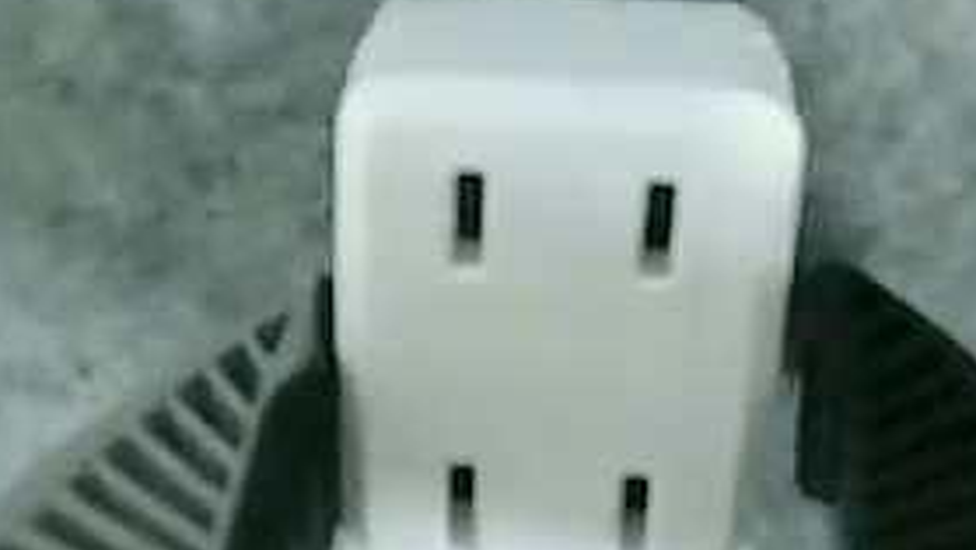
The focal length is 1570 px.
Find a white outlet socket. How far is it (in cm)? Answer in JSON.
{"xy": [568, 145], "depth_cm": 10.0}
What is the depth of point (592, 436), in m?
0.11
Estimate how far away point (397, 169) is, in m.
0.10
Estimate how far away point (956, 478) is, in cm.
9.7
